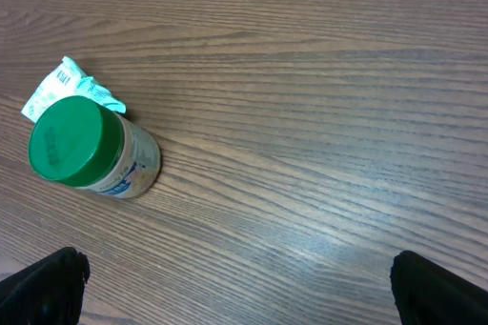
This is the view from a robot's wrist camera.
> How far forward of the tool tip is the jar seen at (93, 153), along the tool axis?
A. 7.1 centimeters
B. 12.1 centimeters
B.
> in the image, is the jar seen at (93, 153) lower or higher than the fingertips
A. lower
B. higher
B.
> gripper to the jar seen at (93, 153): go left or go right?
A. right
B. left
B.
